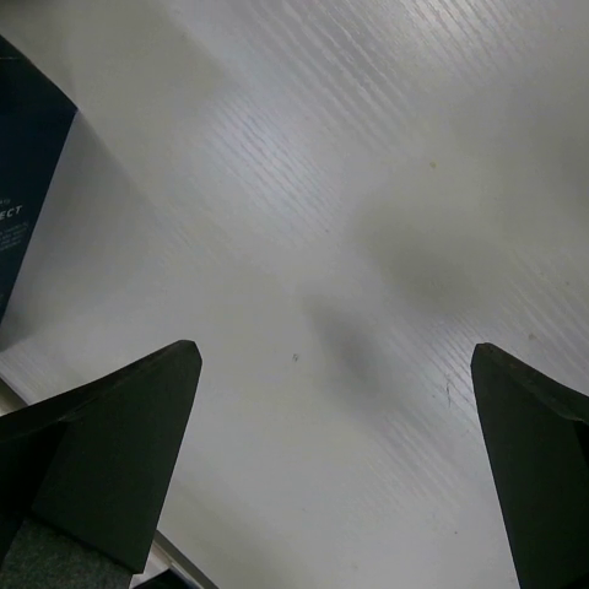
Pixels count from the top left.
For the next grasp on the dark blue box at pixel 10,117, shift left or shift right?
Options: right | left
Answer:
left
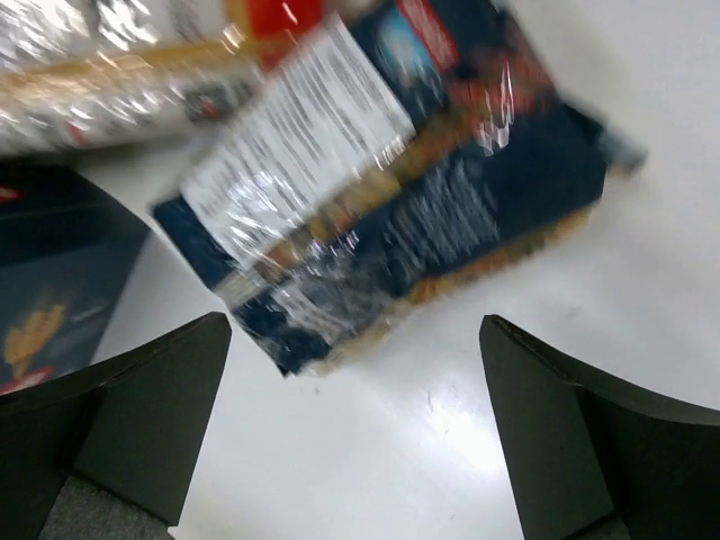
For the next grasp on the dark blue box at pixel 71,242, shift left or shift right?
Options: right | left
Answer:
left
